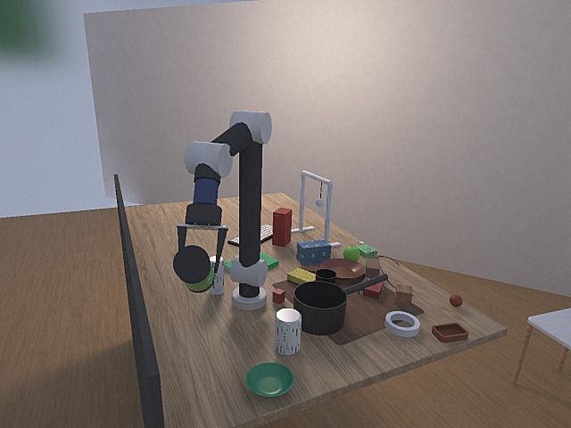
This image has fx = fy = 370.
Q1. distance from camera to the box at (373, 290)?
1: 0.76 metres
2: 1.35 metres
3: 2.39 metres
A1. 2

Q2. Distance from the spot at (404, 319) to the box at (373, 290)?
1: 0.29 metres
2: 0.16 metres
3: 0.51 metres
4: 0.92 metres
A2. 2

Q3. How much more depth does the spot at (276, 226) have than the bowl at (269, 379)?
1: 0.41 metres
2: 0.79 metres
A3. 2

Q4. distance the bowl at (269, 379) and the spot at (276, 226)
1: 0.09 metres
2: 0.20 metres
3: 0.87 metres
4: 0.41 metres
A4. 3

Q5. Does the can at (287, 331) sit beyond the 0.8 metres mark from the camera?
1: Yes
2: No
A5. 1

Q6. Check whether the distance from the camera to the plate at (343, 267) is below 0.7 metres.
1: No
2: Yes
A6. 1

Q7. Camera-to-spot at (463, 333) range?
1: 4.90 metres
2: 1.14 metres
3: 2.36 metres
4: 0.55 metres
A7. 2

